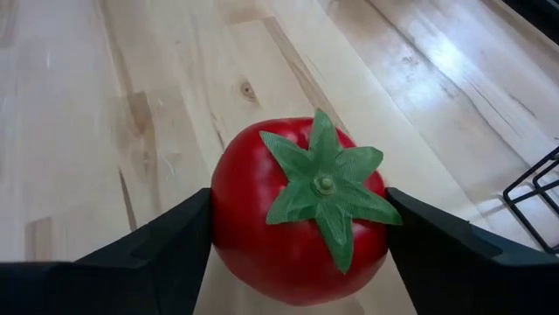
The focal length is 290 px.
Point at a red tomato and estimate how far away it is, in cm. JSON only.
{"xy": [276, 256], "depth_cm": 8.2}
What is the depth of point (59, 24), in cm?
19.7
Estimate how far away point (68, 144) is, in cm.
15.3
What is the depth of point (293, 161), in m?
0.087
